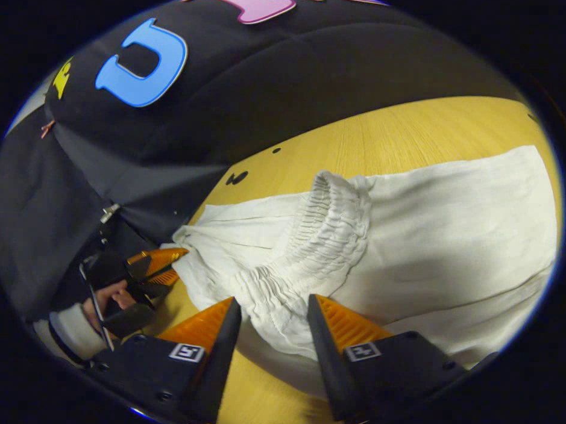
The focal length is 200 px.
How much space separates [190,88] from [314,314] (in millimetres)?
561

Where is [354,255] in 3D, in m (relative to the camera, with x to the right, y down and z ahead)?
(0.060, 0.040, 0.149)

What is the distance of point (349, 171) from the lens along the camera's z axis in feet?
0.860

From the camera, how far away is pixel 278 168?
1.354 feet

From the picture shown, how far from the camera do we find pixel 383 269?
0.425 ft

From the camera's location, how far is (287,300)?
15.0cm

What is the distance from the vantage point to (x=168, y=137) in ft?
1.684

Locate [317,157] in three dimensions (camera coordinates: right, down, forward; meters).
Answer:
(0.067, -0.116, 0.347)

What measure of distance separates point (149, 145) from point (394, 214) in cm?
74.9

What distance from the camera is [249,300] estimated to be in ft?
0.508

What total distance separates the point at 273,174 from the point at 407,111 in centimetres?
34.0

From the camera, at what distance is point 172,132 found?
0.497 m

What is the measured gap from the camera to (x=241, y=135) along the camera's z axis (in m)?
0.512

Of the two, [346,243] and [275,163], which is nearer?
[346,243]

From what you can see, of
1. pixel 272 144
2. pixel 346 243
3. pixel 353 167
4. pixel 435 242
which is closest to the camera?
pixel 435 242

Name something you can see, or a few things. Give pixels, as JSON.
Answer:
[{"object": "light sleeve", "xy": [71, 333]}]

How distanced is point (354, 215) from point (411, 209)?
54 mm

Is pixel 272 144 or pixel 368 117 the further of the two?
pixel 272 144
